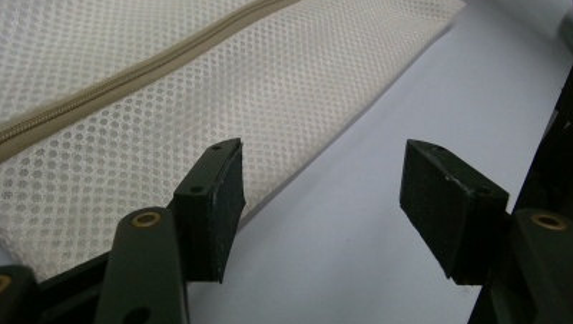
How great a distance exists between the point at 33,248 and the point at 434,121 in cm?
21.3

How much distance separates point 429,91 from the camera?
0.207 meters

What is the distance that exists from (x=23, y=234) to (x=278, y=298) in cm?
9.9

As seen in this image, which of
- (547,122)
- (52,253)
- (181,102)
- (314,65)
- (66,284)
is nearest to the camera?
(66,284)

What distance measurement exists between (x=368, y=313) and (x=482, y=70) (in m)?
0.202

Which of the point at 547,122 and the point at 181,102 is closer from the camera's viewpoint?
the point at 181,102

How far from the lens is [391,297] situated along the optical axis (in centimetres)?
14.8

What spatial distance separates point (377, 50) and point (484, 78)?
0.096 m

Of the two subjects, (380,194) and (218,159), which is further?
(380,194)

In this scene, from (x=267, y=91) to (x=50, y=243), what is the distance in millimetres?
114

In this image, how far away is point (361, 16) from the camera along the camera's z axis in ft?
0.685

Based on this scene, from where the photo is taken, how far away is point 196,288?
12.5cm

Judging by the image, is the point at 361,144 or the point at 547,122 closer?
the point at 361,144

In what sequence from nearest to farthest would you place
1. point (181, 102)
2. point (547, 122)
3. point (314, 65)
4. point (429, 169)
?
1. point (429, 169)
2. point (181, 102)
3. point (314, 65)
4. point (547, 122)

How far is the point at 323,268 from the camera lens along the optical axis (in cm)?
14.3

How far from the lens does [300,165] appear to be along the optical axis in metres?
0.157

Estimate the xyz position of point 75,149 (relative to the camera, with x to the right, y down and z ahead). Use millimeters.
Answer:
(-87, -5, 129)

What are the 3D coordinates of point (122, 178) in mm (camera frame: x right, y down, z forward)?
(-68, 7, 130)

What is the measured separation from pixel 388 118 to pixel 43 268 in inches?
7.01

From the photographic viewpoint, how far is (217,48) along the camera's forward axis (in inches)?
6.42

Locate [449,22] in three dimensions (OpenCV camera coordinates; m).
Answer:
(0.126, -0.109, 0.236)

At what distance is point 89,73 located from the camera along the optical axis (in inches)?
5.57

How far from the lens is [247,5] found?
0.179 metres
